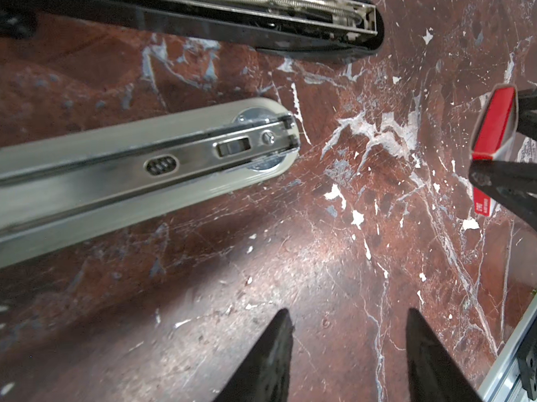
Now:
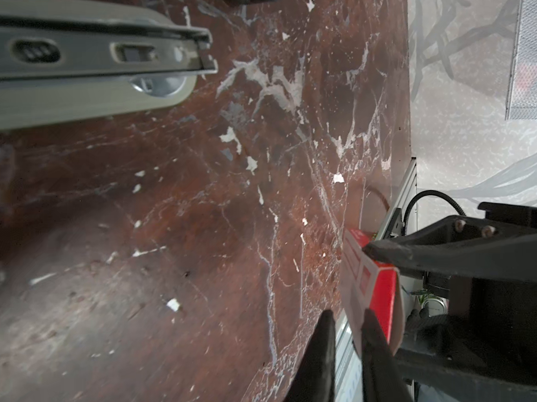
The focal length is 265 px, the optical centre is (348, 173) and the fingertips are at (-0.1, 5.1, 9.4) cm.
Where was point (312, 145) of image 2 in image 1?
[432, 189]
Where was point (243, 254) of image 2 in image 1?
[347, 311]
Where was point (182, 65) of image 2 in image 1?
[272, 147]
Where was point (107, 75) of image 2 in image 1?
[211, 171]
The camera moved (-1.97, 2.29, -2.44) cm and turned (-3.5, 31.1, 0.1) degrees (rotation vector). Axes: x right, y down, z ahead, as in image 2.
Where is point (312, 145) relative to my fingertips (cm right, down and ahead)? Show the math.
In image 1: (432, 189)
Lens distortion: small
With the camera's turn undone = (432, 189) rotated by (3.5, -31.1, -0.1) degrees = (284, 172)
Parallax in x = 284 - 312 = -28 px
Pixels from centre = 284 - 348 = -64 px
Depth = (focal length · move right - pixels from centre · move ahead) / parallax = (265 · (-1.97) - (-64) · (-2.44)) / (-28) = (-522.05 - 156.16) / (-28) = -678.21 / (-28) = 24.2 cm
Right of the camera ≈ -3.2 cm
Down from the camera ≈ -2.4 cm
From the fingertips = (right, down, depth) - fingertips = (-3.2, -2.4, 24.2) - (-0.1, 5.1, 9.4) = (-3.1, -7.5, 14.8) cm
Between the fingers? no
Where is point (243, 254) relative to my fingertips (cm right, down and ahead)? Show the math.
In image 1: (347, 311)
Lens distortion: small
With the camera's turn undone = (347, 311) rotated by (3.5, -31.1, -0.1) degrees = (190, 312)
Parallax in y = 312 - 254 = 58 px
Pixels from centre = 312 - 173 = 139 px
Depth = (focal length · move down - pixels from centre · move ahead) / parallax = (265 · 2.29 - 139 · (-2.44)) / 58 = (606.85 - (-339.16)) / 58 = 946.01 / 58 = 16.3 cm
Right of the camera ≈ -6.5 cm
Down from the camera ≈ 4.7 cm
From the fingertips = (right, down, depth) - fingertips = (-6.5, 4.7, 16.3) - (-0.1, 5.1, 9.4) = (-6.4, -0.4, 6.9) cm
Between the fingers? no
